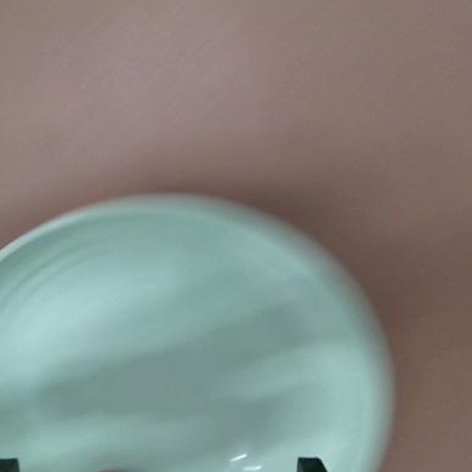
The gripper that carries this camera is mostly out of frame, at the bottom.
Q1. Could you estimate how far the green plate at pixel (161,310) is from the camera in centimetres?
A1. 20.4 cm.

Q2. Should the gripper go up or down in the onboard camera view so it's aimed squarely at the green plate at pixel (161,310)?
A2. Up.

